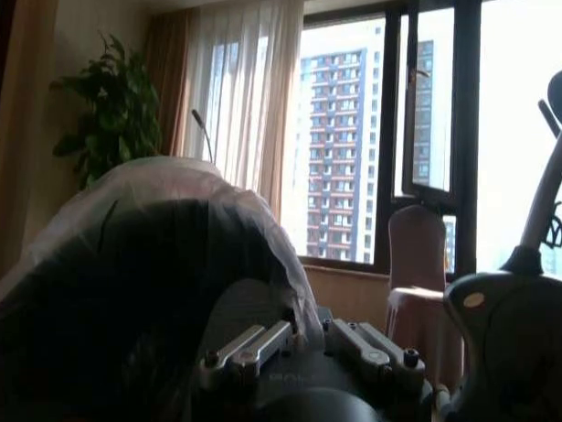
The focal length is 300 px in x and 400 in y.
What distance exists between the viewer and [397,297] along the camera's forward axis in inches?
68.28

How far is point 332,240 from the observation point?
253.8 centimetres

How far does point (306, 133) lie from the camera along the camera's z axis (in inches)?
108.51

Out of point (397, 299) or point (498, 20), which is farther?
point (498, 20)

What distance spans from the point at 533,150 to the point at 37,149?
3628 mm

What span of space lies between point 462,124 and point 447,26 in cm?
63.9

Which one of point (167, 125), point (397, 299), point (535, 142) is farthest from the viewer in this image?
point (167, 125)

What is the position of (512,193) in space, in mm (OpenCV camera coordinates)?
(1682, -94, 2126)

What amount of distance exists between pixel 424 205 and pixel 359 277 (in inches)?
25.76

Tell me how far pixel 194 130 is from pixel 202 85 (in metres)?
0.350

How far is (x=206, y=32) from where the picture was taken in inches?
120.00

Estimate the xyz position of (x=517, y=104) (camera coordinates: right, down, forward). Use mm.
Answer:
(1770, -594, 2196)

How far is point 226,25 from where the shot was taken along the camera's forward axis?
9.856 ft

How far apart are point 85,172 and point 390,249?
7.736 ft

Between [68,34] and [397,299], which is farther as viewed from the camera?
[68,34]

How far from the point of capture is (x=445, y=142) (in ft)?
7.569

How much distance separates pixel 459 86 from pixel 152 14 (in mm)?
2964

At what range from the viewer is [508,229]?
210.5cm

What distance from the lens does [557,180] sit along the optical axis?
4.149 feet

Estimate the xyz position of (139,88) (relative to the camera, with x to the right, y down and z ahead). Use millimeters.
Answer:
(-1060, -686, 2246)

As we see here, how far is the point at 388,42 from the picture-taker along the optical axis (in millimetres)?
2597

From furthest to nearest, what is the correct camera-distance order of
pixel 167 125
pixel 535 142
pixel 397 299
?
pixel 167 125
pixel 535 142
pixel 397 299

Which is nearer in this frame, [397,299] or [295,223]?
[397,299]
